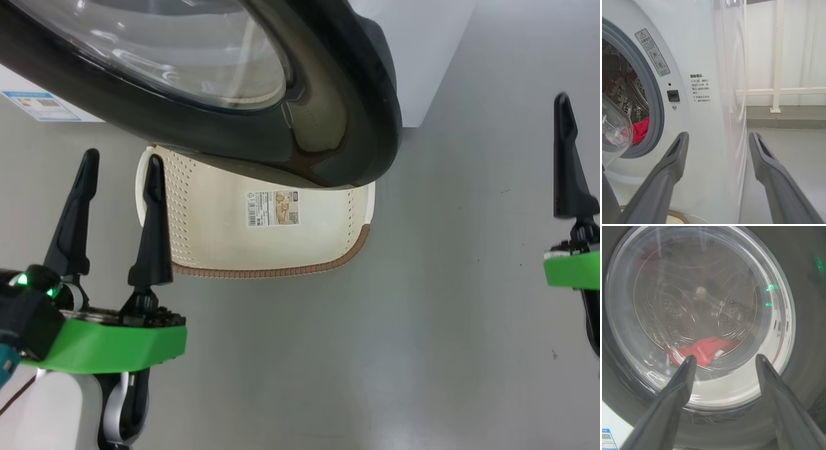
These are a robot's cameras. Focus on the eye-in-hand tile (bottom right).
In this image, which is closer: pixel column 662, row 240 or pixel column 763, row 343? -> Pixel column 662, row 240
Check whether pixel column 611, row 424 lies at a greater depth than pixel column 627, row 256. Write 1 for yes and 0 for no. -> 1
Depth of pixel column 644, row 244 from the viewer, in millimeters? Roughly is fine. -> 255 mm
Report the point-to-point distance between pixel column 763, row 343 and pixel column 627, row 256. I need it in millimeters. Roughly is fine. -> 314 mm
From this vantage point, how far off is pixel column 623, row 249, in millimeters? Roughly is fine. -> 254 mm
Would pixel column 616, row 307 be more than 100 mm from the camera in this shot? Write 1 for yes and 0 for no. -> 1
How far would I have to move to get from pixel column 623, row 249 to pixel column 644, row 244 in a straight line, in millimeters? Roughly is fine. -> 34 mm
